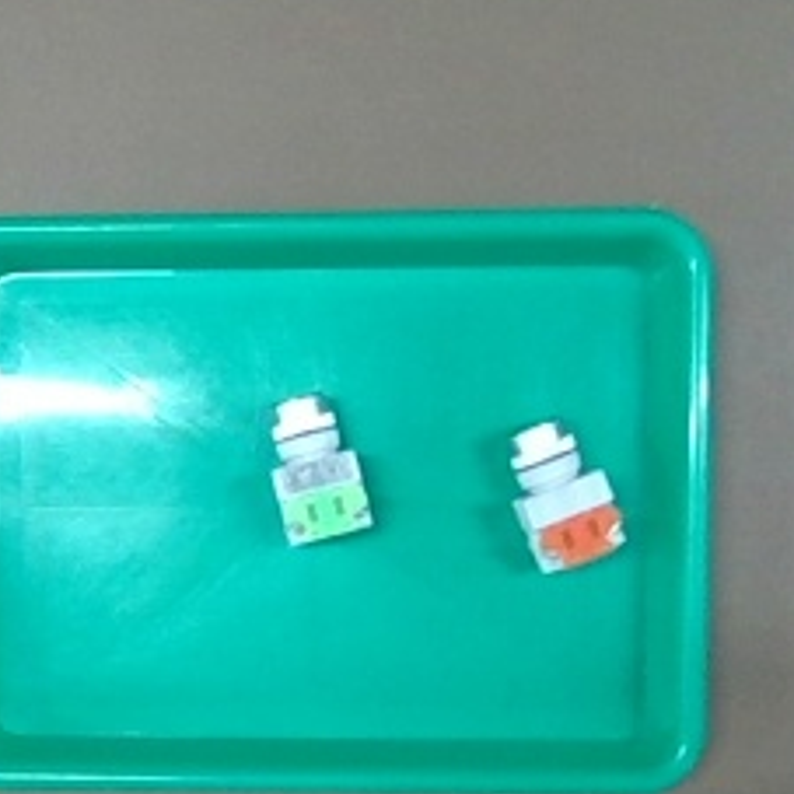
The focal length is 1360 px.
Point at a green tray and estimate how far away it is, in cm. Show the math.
Location: (155, 666)
Edge pixels: (323, 215), (323, 792)
Span in the image = 792 - 215 = 577 px
Actual span ≈ 25.0 cm
Depth = focal length × actual span / span in the image = 1360 × 25.0 / 577 = 58.9 cm
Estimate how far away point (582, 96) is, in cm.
59.9
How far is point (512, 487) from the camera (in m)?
0.61
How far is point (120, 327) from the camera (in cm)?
61.2
